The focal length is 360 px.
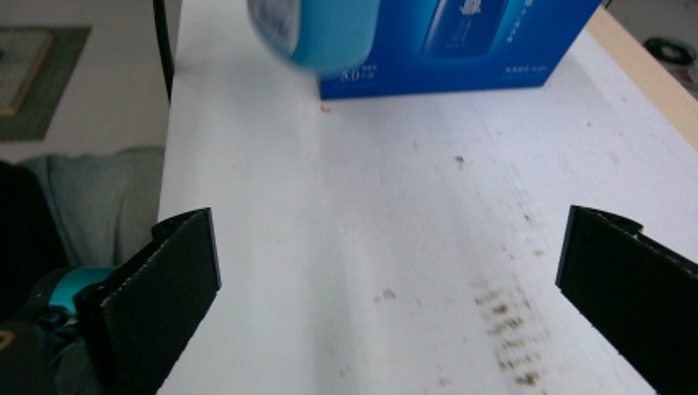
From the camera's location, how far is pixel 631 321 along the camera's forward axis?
0.073 m

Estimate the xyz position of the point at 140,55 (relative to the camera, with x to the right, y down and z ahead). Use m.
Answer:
(-0.754, -0.515, 1.289)

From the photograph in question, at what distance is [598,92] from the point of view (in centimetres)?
39.4

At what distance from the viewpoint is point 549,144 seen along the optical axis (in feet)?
1.136

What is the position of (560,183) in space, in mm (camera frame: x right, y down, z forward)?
(191, -12, 321)

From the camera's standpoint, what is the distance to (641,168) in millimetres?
337

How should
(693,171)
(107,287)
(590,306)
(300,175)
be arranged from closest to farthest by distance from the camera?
1. (107,287)
2. (590,306)
3. (300,175)
4. (693,171)

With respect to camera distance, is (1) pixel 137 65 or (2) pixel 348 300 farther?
(1) pixel 137 65

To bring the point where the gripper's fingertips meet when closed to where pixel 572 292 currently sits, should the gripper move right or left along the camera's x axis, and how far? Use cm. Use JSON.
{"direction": "right", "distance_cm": 4.8}

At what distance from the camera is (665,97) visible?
0.402m

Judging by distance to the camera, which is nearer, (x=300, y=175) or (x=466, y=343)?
(x=466, y=343)

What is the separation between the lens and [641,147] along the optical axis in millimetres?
353

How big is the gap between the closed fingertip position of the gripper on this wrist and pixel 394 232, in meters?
0.175

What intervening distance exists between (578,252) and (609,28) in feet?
1.749

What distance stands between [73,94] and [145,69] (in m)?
0.237

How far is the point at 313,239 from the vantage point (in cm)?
27.6

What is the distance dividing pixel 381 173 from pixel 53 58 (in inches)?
58.96

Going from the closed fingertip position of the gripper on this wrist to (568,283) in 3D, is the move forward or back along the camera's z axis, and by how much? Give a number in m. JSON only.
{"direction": "back", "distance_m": 0.021}

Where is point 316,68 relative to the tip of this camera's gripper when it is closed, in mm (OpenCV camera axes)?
(-24, -67, 57)

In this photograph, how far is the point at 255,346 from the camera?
0.233m

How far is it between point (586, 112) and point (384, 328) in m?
0.317

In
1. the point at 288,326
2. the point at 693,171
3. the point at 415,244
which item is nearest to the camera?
the point at 288,326

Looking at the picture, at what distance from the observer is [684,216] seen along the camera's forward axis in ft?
1.018

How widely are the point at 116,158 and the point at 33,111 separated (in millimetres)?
1060

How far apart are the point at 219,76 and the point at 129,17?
1.396m

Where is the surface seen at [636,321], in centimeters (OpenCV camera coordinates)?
(5.9, 2.5, 7.2)

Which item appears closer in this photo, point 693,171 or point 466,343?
point 466,343
